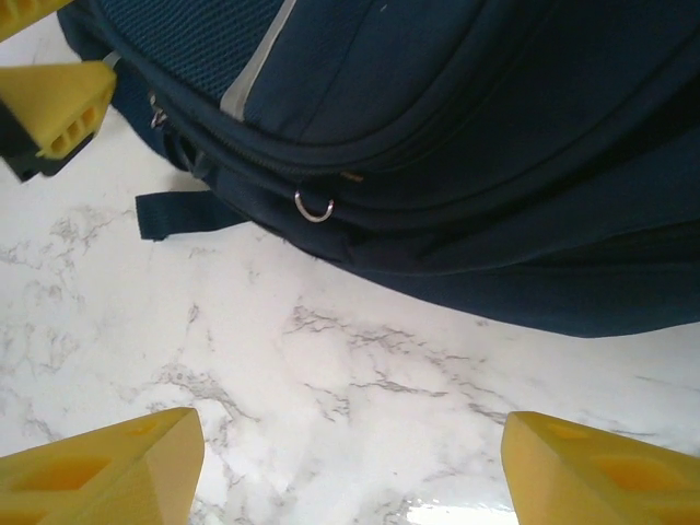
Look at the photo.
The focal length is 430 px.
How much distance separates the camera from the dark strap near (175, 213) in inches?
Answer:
9.9
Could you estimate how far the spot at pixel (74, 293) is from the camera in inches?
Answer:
13.8
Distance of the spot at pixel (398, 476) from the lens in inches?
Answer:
7.5
